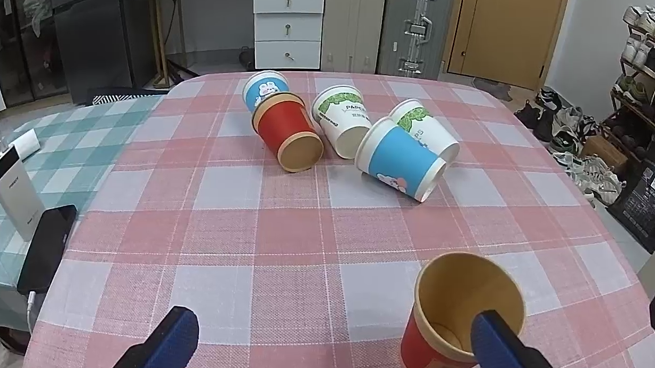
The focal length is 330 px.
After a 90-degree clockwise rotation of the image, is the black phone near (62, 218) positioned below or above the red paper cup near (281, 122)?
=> above
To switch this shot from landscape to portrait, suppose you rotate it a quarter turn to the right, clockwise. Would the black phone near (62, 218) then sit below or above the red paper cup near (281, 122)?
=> above
